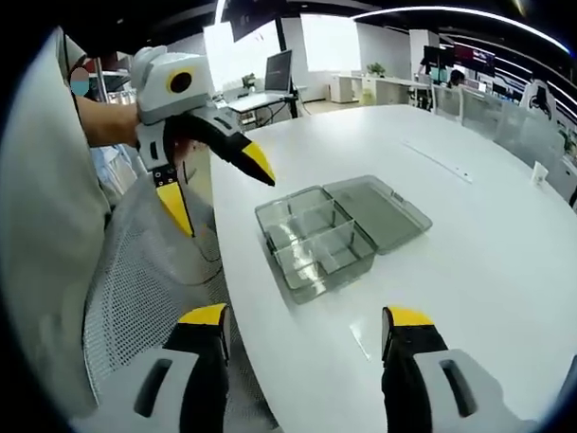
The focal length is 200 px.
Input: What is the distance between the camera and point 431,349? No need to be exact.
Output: 5 centimeters
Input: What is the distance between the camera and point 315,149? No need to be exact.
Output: 56 centimeters
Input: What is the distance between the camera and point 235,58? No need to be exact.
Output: 297 centimeters
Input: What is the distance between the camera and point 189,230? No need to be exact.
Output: 14 centimeters
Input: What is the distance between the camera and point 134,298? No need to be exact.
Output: 17 centimeters
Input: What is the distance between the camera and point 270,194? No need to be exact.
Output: 42 centimeters
